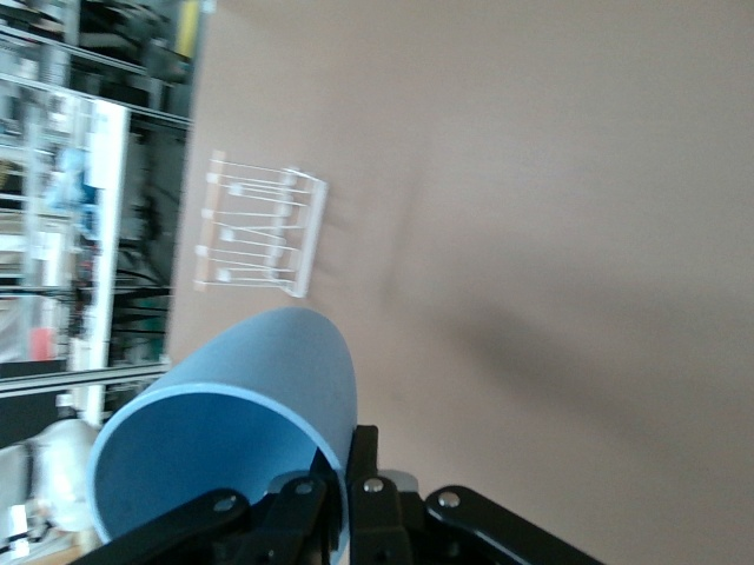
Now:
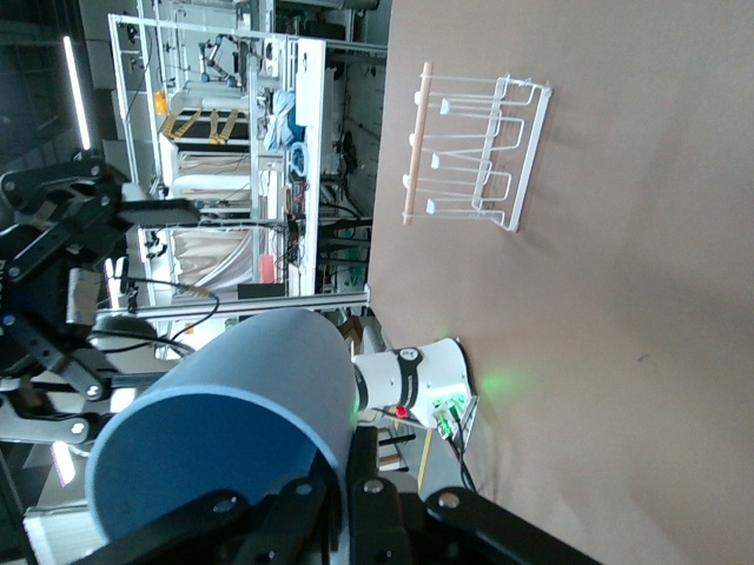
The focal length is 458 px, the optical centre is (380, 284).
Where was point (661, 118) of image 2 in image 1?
[397, 213]
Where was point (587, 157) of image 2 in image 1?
[352, 238]
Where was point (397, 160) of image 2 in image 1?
[195, 231]
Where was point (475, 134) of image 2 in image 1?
[266, 214]
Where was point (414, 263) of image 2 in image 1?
[214, 330]
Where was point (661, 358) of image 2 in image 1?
[407, 395]
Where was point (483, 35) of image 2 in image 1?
[275, 132]
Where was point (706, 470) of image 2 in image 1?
[438, 479]
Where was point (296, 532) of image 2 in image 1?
on the gripper
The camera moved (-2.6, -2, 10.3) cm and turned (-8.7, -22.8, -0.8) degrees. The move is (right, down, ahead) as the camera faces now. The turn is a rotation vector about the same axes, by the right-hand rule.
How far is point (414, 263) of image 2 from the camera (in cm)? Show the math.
Match in image 1: (214, 330)
Lens distortion: small
Corrected for the turn = (214, 330) rotated by (8.7, 22.8, 0.8) degrees = (403, 258)
Parallax in x = 403 - 414 = -11 px
Pixels from centre = 403 - 380 = 23 px
Depth = (focal length × move right - pixels from centre × move ahead) / parallax = (458 × (-2.6) - 23 × 10.3) / (-11) = (-1190.8 - 236.9) / (-11) = -1427.7 / (-11) = 129.8 cm
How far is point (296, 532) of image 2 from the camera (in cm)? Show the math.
Match in image 1: it moves with the camera, so can't triangulate
Depth ≈ 9.4 cm
